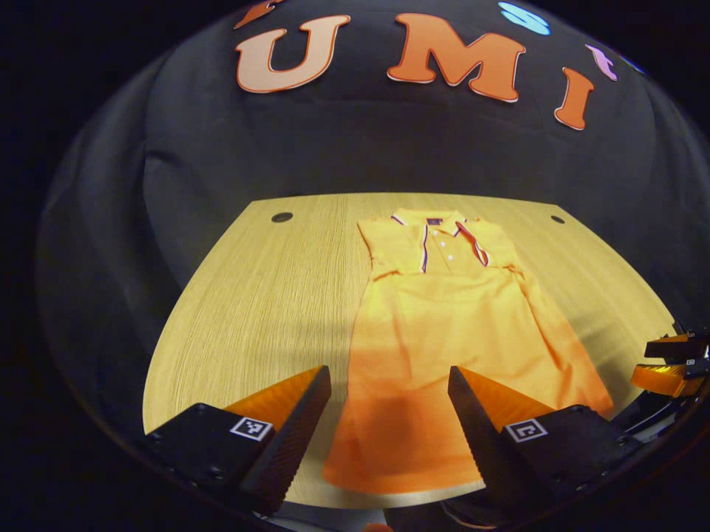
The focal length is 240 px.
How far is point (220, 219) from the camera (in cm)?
60.3
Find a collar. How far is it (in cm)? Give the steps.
Pixel: (410, 216)
Opposite edges: (396, 210), (456, 223)
Apparent span = sqrt((456 - 396)^2 + (223 - 210)^2) = 61 px
Actual span: about 14.7 cm
Distance = focal length * actual span / apparent span = 240 * 14.7 / 61 = 57.8 cm
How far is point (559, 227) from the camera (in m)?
0.604
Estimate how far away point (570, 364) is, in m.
0.240
